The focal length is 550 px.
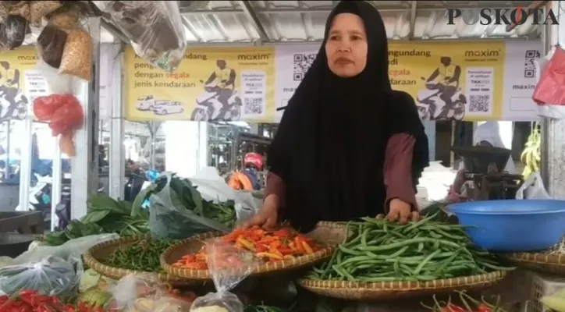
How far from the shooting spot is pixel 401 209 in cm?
260

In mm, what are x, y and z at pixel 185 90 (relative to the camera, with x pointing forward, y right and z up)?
(5887, -1031, 692)

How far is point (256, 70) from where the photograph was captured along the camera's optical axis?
5801mm

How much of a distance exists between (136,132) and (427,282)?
8613 millimetres

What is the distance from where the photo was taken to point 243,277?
2053 millimetres

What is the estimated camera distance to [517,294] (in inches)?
92.0

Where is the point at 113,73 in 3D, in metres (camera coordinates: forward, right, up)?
(5.88, -1.79, 0.87)

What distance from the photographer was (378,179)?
286 centimetres

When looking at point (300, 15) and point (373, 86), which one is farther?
point (300, 15)

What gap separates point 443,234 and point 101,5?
59.5 inches

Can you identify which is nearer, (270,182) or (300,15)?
(270,182)

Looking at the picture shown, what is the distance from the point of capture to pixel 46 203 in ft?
30.0

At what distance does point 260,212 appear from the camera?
2.85m

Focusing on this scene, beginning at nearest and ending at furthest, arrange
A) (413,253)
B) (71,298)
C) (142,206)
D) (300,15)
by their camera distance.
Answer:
(413,253) → (71,298) → (142,206) → (300,15)

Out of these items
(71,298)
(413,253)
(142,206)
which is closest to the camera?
(413,253)

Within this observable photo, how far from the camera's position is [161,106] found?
233 inches

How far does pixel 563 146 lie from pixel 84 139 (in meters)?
3.51

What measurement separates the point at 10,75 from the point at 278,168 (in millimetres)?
4163

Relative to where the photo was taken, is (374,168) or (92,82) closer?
(374,168)

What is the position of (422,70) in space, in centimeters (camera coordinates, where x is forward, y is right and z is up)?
(560, 141, 86)

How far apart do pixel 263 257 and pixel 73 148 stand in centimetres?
268

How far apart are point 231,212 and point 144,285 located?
4.12 ft

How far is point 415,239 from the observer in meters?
2.17
